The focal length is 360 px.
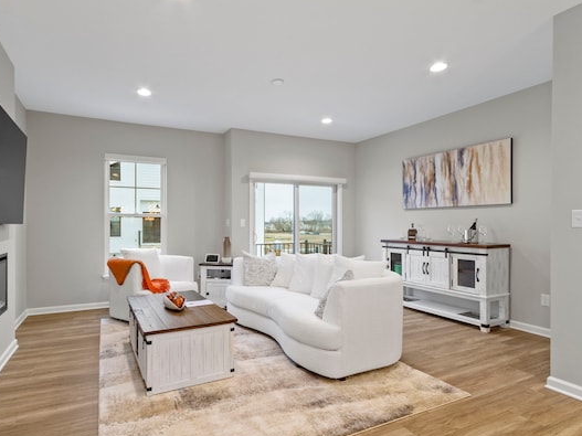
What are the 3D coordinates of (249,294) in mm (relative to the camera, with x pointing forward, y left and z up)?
(3998, 470, -841)

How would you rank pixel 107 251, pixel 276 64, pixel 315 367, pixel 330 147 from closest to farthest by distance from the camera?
1. pixel 315 367
2. pixel 276 64
3. pixel 107 251
4. pixel 330 147

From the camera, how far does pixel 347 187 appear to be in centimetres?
662

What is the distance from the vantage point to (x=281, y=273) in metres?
4.31

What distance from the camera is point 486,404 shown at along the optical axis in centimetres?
252

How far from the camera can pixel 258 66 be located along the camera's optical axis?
3390 millimetres

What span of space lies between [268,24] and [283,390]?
266 centimetres

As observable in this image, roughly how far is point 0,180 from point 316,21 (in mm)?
2502

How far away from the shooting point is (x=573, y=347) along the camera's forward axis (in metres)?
2.69

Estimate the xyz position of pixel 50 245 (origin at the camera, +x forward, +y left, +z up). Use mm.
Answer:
(4629, 3209, -367)

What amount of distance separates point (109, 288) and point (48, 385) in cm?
202

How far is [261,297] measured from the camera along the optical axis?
3830 mm

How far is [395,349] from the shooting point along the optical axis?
10.2 feet

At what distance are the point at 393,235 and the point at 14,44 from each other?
5240mm

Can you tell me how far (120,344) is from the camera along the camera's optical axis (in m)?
3.43

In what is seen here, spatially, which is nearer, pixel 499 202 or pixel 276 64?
pixel 276 64

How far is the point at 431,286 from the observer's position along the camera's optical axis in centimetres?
478

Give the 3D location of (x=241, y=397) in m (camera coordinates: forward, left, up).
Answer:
(2.47, 0.34, -1.23)

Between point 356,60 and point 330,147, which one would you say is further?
point 330,147

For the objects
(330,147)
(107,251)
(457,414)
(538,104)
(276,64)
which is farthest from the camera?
(330,147)

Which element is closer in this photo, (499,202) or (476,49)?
(476,49)

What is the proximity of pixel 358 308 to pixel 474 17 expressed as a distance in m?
2.29

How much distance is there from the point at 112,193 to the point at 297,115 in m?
2.85
